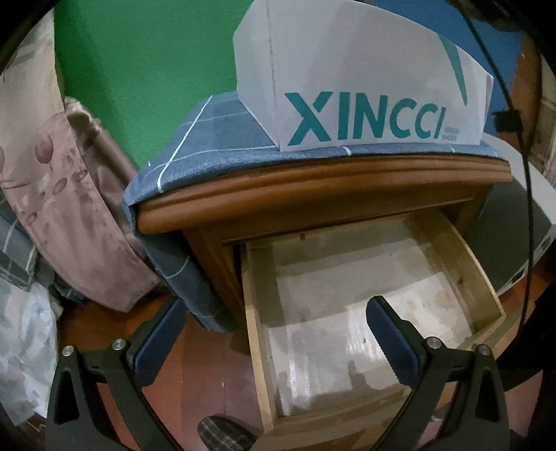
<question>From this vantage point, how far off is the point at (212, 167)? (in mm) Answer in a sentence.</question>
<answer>The depth is 124 mm.</answer>
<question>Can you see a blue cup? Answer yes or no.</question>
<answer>No</answer>
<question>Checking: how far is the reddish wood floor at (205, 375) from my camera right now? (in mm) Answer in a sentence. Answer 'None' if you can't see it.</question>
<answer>I'd say 444 mm.</answer>
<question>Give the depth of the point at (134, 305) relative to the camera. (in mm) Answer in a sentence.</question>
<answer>I'd say 575 mm.</answer>
